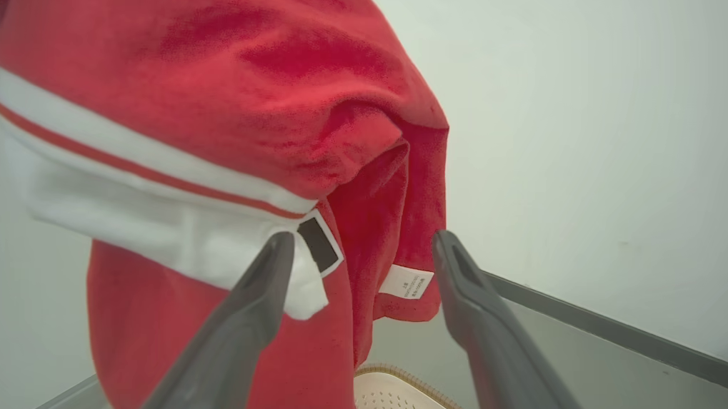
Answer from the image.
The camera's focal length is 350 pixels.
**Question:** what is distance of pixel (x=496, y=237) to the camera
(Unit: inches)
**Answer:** Approximately 28 in.

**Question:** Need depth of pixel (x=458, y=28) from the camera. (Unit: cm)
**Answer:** Estimated at 60 cm.

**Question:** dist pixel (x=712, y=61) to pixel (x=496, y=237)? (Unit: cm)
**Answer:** approx 42 cm

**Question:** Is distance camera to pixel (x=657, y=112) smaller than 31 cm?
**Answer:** Nope

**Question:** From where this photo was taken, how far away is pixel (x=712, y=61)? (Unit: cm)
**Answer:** About 38 cm.

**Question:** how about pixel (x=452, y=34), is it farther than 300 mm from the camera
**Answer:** Yep

